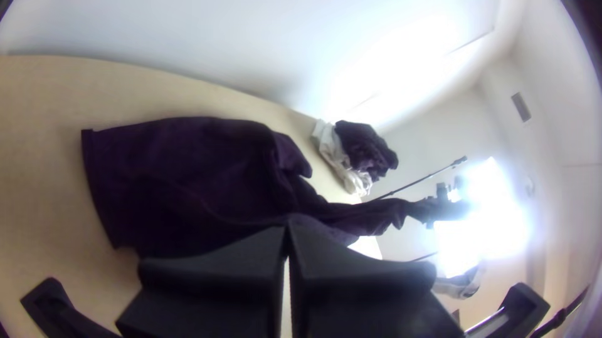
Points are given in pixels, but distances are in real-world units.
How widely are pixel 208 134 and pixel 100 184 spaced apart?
8.73 inches

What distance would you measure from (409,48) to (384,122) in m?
0.916

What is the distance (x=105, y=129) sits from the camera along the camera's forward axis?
0.249 m

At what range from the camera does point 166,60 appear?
46.1 cm

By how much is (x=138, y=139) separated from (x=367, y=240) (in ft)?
2.662

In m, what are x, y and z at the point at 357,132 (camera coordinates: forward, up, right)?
(0.748, 0.149, 0.259)

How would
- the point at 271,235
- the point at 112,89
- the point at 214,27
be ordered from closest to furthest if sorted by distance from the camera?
the point at 271,235
the point at 112,89
the point at 214,27

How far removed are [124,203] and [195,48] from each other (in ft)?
1.461

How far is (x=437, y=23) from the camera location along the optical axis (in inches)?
22.52

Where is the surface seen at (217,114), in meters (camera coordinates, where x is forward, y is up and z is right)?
(0.464, 0.133, -0.155)

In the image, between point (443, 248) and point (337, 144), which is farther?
point (443, 248)

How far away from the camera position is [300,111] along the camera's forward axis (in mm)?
1033

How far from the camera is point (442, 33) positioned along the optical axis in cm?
64.2

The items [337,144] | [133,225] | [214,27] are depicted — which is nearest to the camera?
[133,225]

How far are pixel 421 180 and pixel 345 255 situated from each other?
1.542 meters

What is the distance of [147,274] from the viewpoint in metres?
0.038

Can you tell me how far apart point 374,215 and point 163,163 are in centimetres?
44.8

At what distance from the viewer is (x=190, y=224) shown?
0.280 metres

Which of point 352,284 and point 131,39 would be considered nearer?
point 352,284

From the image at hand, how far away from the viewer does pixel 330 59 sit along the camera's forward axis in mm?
722

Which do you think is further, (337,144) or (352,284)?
(337,144)

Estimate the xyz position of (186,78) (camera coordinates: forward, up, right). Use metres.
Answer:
(0.433, 0.222, -0.232)

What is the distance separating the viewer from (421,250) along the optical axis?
1.457 m
